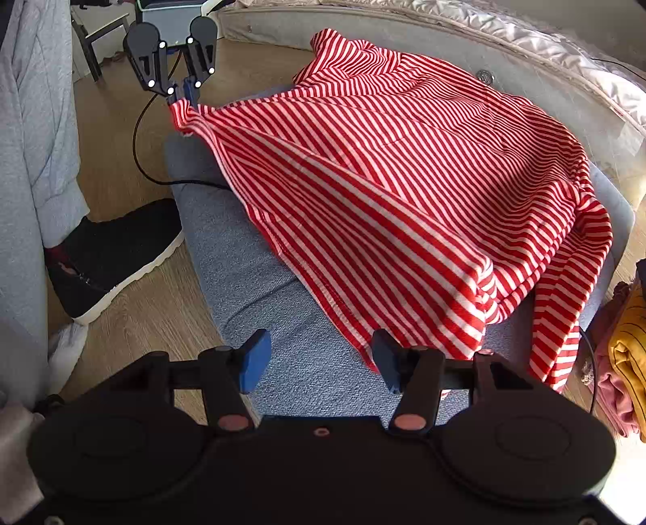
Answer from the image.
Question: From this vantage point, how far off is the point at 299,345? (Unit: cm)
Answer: 19.7 centimeters

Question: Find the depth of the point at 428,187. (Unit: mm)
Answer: 262 millimeters

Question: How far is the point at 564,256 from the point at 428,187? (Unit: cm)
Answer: 14.2 centimeters

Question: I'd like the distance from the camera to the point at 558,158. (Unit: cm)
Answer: 26.7 centimeters

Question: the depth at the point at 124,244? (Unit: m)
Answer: 0.319 meters

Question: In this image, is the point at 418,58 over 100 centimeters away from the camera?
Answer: No

